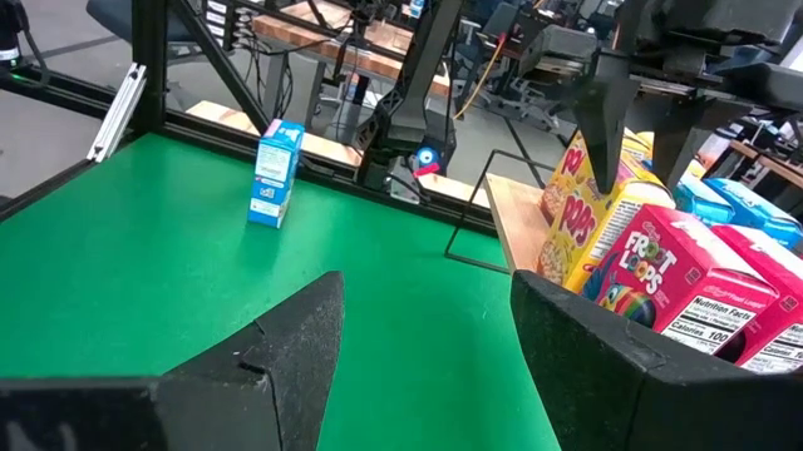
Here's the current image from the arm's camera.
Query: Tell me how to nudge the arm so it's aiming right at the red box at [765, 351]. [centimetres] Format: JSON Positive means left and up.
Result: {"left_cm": -19.4, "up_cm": -9.0}
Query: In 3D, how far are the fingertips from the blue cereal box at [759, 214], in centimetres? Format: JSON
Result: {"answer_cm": 34.7}
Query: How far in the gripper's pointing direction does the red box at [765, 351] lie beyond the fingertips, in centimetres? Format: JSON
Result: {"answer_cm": 9.0}
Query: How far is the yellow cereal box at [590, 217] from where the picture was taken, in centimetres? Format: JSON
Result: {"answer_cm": 30.5}
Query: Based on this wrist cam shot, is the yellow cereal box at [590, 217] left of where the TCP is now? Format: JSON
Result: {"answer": false}
